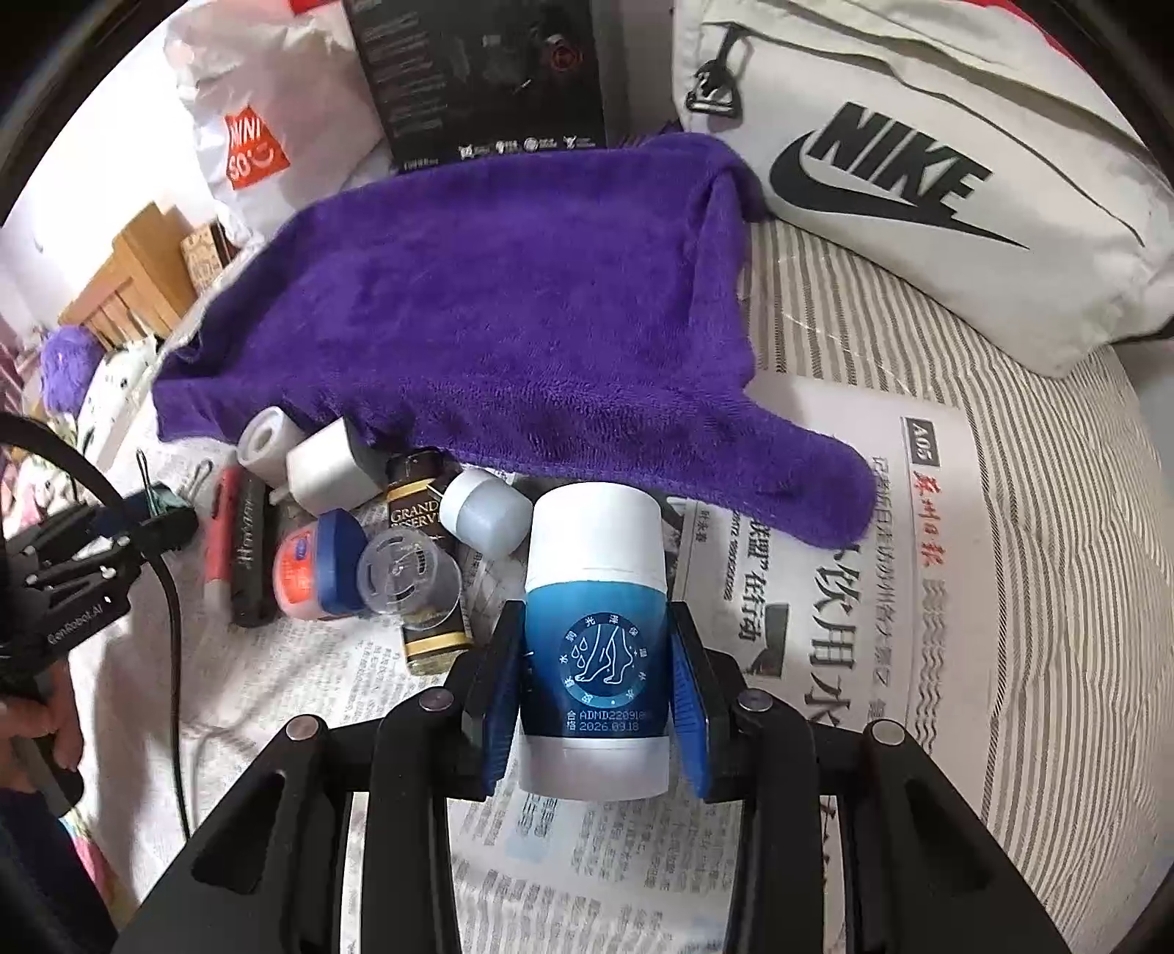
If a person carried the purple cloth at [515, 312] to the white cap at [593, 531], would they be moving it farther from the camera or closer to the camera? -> Closer
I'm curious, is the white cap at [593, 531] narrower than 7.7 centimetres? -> Yes
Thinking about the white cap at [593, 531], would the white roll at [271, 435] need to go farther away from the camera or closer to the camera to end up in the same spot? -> Closer
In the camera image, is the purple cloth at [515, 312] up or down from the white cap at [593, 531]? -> Up
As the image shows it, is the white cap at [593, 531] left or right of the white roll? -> Right
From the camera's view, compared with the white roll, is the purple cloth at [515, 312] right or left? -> Right
